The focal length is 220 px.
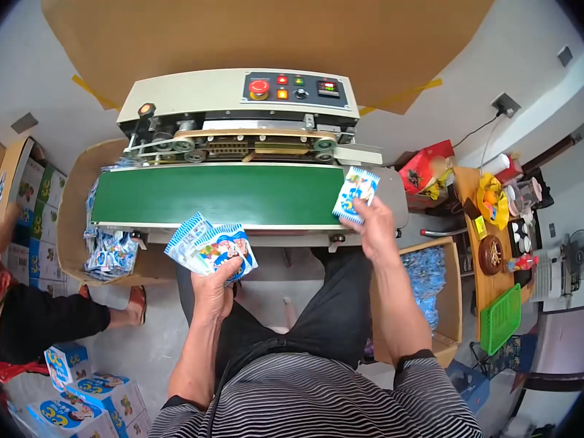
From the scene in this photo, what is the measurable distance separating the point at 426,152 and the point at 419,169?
3.64 inches

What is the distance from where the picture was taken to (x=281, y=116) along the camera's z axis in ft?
1.361

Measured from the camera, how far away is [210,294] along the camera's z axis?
328 mm

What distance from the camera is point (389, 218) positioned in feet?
1.251

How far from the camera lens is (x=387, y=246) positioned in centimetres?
36.3

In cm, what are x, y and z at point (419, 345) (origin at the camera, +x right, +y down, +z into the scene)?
(23.6, 23.4, 31.6)

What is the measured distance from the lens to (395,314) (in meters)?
0.352

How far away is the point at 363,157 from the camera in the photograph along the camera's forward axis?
0.493m

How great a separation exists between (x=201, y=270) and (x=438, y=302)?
2.943 ft

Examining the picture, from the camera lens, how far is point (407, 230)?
1.262 metres

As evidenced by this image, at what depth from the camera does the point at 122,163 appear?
0.743 meters

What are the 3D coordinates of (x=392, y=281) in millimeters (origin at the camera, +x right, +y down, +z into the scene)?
(179, 112, 361)

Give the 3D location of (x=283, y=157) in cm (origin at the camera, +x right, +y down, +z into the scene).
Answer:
(-2.0, -14.2, 50.3)

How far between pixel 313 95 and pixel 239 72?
0.587 ft

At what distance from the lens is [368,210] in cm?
39.7
